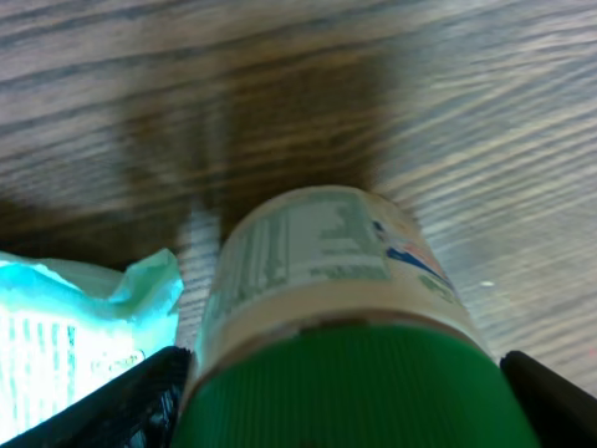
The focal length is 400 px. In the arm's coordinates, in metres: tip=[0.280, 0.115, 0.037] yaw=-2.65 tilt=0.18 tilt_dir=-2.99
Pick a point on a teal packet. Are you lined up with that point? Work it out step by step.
Teal packet: at (61, 321)
Going straight down, the gripper lands at: (325, 268)
Error right in the image ≈ -0.066 m
Error up in the image ≈ 0.010 m, after correcting for the viewing angle (in raw pixels, the point is below the landing spot)
Image right, in the arm's axes = (cos(yaw), sin(yaw)) = (cos(-2.65), sin(-2.65)) = (-0.882, -0.472)
Image up, in the arm's axes = (-sin(yaw), cos(yaw)) = (0.472, -0.882)
Move = error right × image right + error up × image up = -0.066 × (-0.882, -0.472) + 0.010 × (0.472, -0.882) = (0.063, 0.022) m
Goal = tip + move = (0.280, 0.115) + (0.063, 0.022) = (0.343, 0.137) m
Distance to move = √(0.063² + 0.022²) = 0.067 m
Lined up (within 0.02 m)? 0.067 ≥ 0.02, so no
